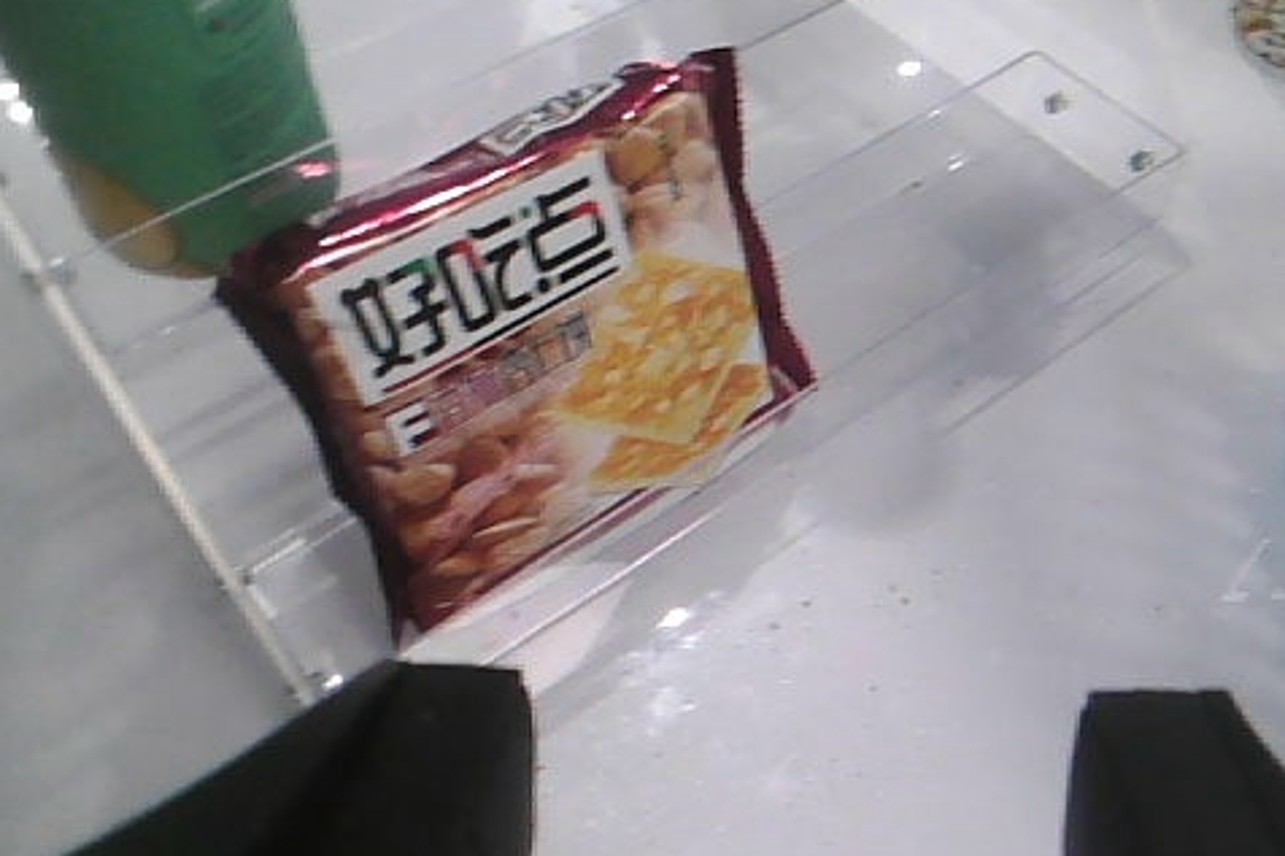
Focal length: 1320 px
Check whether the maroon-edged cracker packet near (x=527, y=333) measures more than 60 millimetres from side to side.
Yes.
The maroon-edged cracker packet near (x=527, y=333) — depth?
The depth is 346 millimetres.
